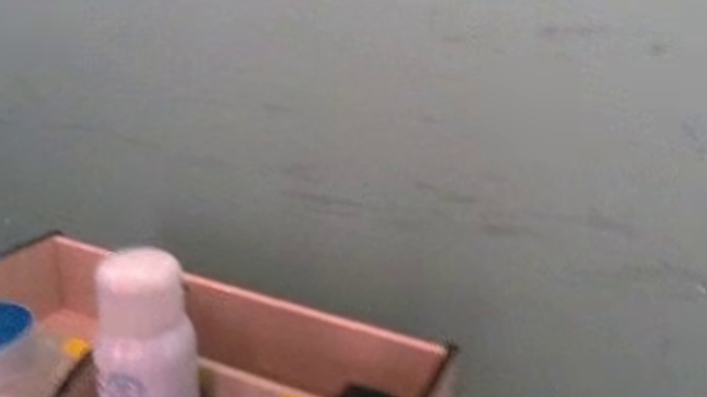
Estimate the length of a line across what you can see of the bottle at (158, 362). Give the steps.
Actual span: about 4.2 cm
Edges: (96, 367), (198, 360)
Span in the image = sqrt((198 - 96)^2 + (367 - 360)^2) = 102 px
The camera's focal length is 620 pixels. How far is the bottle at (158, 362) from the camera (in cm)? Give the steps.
Distance from the camera = focal length * actual span / span in the image = 620 * 4.2 / 102 = 25.5 cm
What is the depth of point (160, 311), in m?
0.258
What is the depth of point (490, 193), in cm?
37.9
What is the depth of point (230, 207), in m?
0.455
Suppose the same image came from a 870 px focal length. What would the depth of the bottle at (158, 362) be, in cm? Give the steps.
Distance from the camera = focal length * actual span / span in the image = 870 * 4.2 / 102 = 35.8 cm
